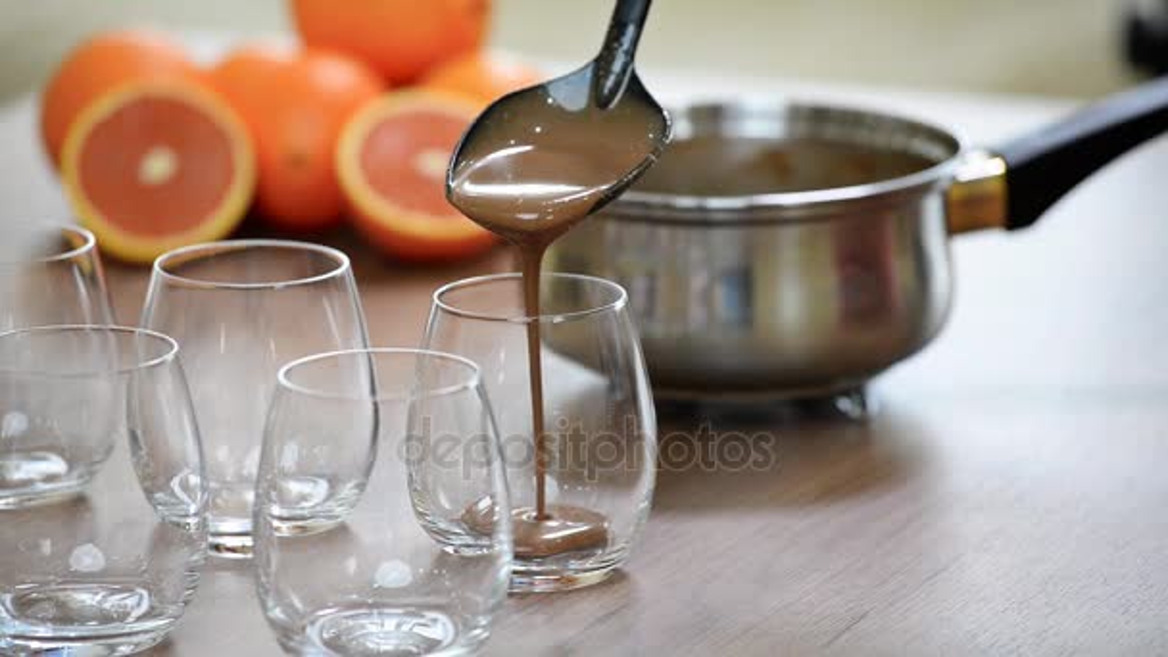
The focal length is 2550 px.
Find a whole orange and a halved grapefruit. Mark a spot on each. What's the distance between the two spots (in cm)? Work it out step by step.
Whole orange: pixel (296, 125), depth ≈ 116.3 cm
Halved grapefruit: pixel (158, 168), depth ≈ 116.3 cm
Difference in the image plane ≈ 6.6 cm
Depth difference = 116.3 - 116.3 = 0.0 cm
Distance = sqrt(difference in the image plane^2 + depth difference^2) = sqrt(6.6^2 + 0.0^2) = 6.6 cm
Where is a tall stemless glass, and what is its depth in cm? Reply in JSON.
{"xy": [571, 415], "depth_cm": 79.2}
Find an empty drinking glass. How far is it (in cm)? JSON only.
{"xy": [246, 348], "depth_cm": 83.2}
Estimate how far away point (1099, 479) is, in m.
0.897
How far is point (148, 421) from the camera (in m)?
0.751
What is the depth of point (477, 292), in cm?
82.0
